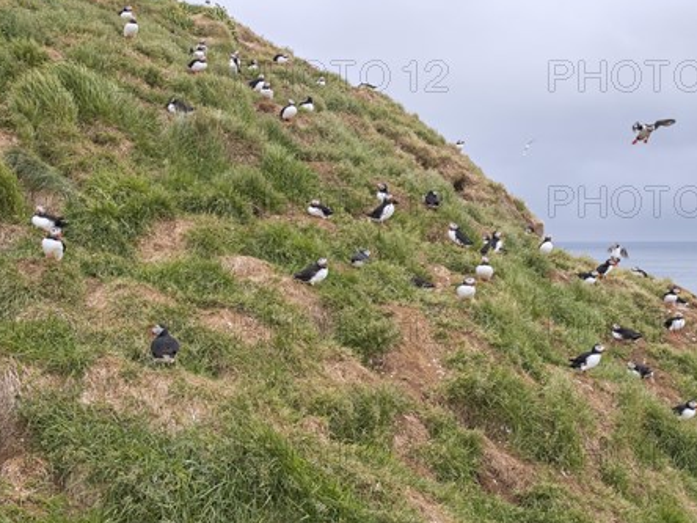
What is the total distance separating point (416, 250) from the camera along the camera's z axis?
15.2 meters

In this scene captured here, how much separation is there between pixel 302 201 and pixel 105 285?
547cm

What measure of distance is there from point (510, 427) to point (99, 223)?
6.53 metres

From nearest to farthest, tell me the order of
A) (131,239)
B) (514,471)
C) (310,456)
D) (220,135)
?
(310,456)
(514,471)
(131,239)
(220,135)

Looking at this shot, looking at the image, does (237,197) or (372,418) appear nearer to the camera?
(372,418)

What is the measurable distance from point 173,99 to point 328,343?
25.3ft

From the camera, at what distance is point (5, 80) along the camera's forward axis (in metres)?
14.5

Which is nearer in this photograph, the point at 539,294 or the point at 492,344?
the point at 492,344

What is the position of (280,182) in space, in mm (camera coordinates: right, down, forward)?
(-1277, -1475, 15272)

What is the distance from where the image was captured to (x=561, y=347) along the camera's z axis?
14.3 m

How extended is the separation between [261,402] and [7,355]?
2.59 metres

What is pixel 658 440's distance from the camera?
13.0 meters

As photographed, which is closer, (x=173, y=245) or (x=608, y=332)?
(x=173, y=245)

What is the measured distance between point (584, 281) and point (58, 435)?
13.6m

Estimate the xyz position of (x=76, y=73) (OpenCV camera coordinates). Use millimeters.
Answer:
(-4960, -3439, 14981)

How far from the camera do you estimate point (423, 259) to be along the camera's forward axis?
14961 mm

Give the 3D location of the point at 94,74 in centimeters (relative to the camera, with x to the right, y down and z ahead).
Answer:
(-477, -352, 1546)

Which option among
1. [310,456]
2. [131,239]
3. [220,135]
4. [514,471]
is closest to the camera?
[310,456]

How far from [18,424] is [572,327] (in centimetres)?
1077

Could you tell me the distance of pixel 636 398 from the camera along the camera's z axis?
43.3 feet

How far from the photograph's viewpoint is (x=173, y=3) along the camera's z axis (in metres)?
25.4

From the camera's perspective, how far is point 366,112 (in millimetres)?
23357

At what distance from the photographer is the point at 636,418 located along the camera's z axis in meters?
12.7
